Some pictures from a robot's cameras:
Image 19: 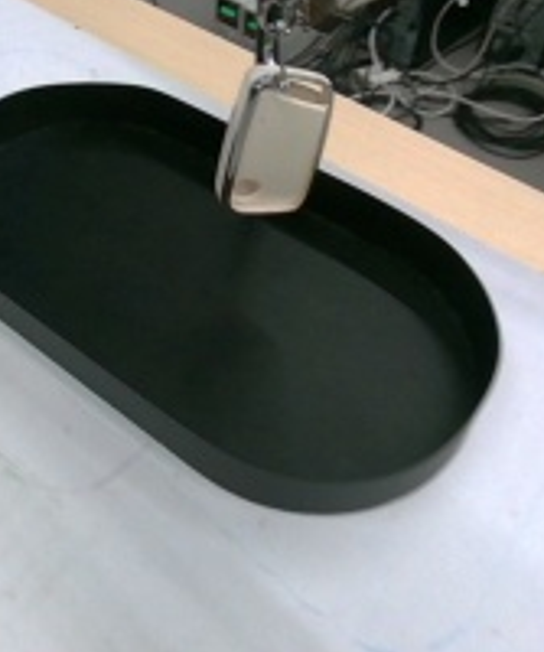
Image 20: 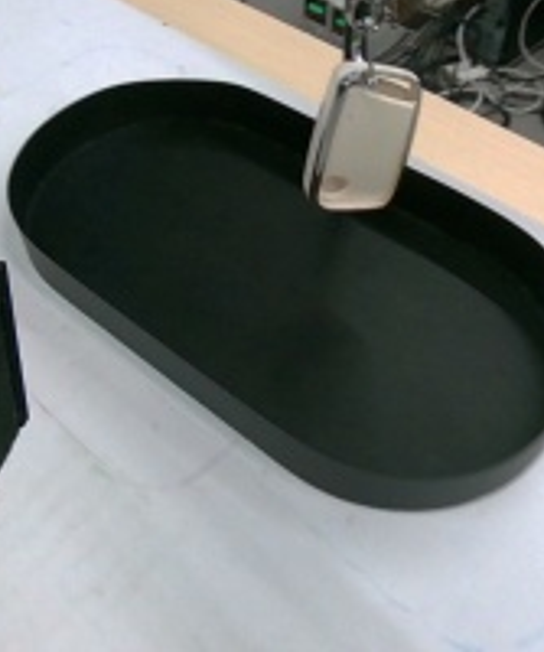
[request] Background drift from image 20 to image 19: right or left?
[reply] Left.
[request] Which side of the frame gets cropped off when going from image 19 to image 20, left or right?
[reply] Right.
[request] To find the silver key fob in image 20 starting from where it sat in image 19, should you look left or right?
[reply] Right.
